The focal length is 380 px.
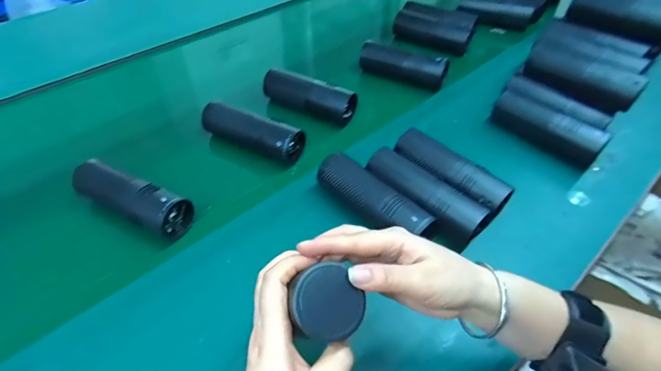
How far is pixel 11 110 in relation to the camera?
1.606m

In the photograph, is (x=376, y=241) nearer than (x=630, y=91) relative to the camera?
Yes

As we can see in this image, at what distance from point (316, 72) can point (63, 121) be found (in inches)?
51.89

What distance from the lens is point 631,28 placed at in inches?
25.73

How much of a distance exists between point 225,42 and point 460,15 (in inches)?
59.62

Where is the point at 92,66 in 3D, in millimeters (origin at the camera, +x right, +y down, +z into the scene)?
(-1096, -547, 1733)

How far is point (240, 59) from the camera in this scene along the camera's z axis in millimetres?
2099

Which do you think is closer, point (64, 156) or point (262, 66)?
point (64, 156)

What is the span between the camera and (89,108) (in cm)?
182.6

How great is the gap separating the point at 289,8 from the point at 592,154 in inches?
70.02

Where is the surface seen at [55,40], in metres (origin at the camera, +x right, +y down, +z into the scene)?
(-1.147, -0.607, 1.571)

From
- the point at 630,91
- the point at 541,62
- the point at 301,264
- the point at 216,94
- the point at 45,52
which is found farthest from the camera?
the point at 216,94

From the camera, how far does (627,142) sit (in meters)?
0.643

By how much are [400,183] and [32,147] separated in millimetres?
1880

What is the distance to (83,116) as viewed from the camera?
71.41 inches

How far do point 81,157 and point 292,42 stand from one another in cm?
124.5

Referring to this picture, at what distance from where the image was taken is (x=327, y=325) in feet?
0.840

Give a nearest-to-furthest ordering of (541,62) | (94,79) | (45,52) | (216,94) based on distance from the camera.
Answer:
(541,62) → (45,52) → (94,79) → (216,94)

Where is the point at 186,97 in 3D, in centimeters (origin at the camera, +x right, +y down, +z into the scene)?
(-78.7, -47.9, 205.7)

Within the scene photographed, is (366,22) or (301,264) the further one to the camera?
(366,22)

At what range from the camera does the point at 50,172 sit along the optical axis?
177.0cm

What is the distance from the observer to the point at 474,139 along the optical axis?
2.102 feet

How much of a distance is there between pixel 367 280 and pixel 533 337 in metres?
0.156
